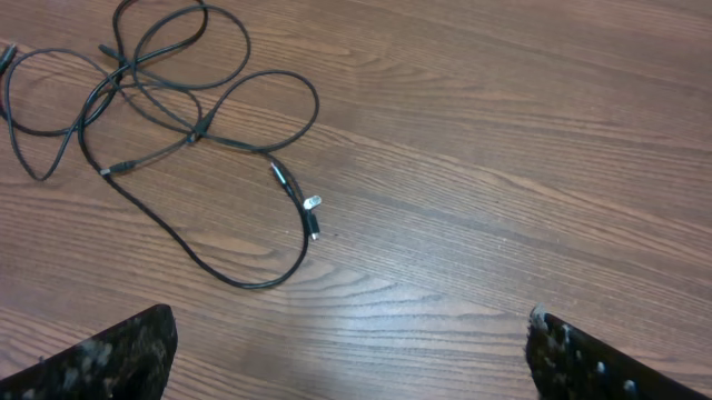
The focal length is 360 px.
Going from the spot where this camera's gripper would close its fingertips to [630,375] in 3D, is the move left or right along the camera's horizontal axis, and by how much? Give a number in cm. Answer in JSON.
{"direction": "right", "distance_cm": 4.9}

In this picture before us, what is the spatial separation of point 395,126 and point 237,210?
0.212 m

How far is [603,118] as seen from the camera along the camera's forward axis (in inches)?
18.87

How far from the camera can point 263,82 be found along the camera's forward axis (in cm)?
45.2

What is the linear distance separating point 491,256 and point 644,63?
39.5 centimetres

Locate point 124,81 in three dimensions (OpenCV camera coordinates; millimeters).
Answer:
(-284, -145, 437)

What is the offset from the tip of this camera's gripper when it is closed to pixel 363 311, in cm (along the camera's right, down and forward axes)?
(0.7, 7.9, 27.2)

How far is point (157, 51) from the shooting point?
0.451m

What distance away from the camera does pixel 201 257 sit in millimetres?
372

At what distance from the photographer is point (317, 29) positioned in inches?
19.31

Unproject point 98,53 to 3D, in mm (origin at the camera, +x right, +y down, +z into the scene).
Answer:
(-324, -184, 448)

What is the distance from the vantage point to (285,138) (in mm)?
428

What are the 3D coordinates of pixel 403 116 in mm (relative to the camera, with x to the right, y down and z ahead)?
(58, -106, 453)

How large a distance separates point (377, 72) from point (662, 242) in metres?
0.402

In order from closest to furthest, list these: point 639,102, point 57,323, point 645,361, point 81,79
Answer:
point 57,323 → point 645,361 → point 81,79 → point 639,102

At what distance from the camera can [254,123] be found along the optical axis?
431 millimetres

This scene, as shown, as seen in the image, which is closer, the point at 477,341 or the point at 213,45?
the point at 477,341

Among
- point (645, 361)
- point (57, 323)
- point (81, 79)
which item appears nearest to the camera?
point (57, 323)

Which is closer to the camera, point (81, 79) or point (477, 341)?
point (477, 341)

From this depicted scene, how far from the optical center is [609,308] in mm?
390

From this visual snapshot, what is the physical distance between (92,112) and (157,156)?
3.79 inches

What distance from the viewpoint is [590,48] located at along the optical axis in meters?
0.522

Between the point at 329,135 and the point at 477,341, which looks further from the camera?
the point at 329,135

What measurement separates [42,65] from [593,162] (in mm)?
691

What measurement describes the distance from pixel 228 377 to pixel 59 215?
24.6 centimetres

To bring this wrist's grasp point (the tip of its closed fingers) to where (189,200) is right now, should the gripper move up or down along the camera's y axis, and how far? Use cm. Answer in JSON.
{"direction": "up", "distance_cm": 3.4}

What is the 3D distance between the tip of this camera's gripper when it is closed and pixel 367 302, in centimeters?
28.4
